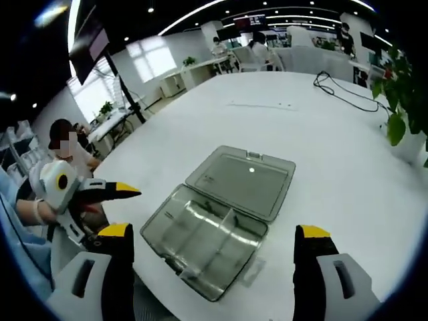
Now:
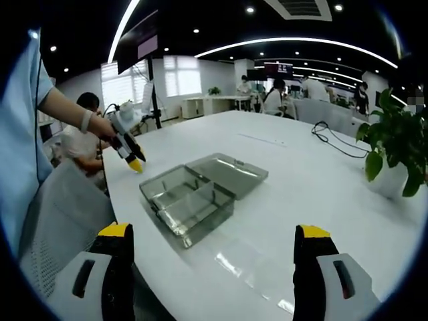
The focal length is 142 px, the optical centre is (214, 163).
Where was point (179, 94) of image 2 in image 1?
[155, 76]
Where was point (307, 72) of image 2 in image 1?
[280, 20]
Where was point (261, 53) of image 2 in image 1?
[227, 11]
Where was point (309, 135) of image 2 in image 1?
[312, 88]
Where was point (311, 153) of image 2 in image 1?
[326, 114]
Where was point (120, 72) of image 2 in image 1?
[82, 82]
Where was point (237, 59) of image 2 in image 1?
[202, 23]
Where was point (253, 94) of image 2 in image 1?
[230, 53]
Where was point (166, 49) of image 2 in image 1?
[126, 39]
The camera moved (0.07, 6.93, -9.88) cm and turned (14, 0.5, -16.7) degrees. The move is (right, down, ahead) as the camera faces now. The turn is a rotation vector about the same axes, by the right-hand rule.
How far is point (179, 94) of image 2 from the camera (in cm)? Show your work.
Match in image 1: (155, 76)
Lens distortion: too large to triangulate
Depth ≈ 460.9 cm
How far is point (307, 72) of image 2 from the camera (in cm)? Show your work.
Match in image 1: (280, 20)
Lens distortion: too large to triangulate
Depth ≈ 406.2 cm
